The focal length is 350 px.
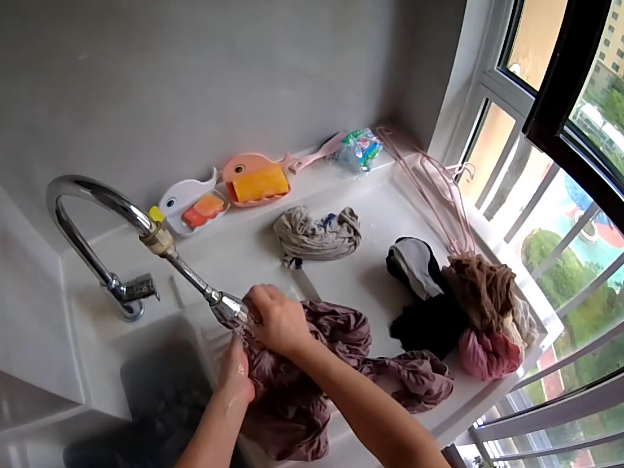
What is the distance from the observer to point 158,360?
618 millimetres

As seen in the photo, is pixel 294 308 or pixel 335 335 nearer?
pixel 294 308

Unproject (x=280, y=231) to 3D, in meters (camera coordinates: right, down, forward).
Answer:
(-0.062, -0.006, 0.690)

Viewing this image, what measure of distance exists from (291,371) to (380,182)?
523 millimetres

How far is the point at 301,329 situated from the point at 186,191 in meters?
0.357

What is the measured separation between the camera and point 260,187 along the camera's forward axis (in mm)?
696

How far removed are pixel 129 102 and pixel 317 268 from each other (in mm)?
482

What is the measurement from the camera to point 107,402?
1.655ft

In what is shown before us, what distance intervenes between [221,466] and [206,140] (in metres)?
0.593

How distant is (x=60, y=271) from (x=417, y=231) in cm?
77.3

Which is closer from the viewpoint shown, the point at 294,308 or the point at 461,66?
the point at 294,308

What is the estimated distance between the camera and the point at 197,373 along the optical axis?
24.77 inches

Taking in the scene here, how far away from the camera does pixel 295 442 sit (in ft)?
1.570

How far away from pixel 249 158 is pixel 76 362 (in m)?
0.527

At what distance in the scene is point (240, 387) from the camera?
479mm

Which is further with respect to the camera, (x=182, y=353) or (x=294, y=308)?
(x=182, y=353)

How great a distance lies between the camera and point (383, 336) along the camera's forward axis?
611mm

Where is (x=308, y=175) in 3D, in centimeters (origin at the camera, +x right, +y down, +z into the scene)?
(-0.5, -12.7, 76.1)

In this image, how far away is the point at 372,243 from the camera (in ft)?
2.378

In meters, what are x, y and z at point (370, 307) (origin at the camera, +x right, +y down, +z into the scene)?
(0.112, 0.136, 0.644)

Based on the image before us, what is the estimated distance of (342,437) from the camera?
50.5cm
